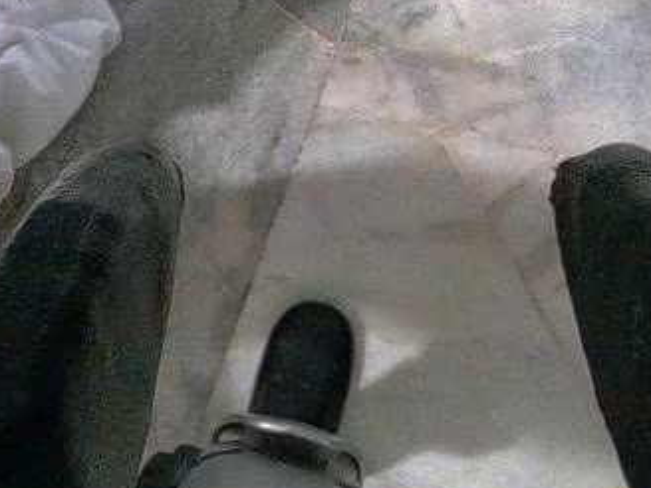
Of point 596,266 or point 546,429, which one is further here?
point 546,429

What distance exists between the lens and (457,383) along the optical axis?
2.110 feet

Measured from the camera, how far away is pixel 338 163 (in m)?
0.642

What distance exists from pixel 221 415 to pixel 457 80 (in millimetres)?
329

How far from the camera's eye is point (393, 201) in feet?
2.105

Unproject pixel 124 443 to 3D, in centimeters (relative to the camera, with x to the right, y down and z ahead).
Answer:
(-1.9, 1.9, 7.8)

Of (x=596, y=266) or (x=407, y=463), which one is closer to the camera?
(x=596, y=266)

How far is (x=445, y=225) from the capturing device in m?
0.641

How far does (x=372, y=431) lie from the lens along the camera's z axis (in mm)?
646

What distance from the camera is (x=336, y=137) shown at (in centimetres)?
64.1

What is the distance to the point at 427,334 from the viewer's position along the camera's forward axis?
2.109 ft

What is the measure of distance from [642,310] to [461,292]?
1.870 ft

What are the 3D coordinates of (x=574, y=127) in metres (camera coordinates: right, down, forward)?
(0.202, -0.094, 0.639)

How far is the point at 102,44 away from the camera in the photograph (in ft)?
2.095

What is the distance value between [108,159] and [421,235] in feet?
1.830

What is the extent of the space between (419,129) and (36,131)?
12.18 inches

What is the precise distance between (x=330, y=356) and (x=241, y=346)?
7.6 centimetres

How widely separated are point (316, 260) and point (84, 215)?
1.875ft

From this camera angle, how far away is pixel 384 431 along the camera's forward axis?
0.646m

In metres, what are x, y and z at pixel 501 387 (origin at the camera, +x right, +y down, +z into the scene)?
(0.139, 0.113, 0.643)
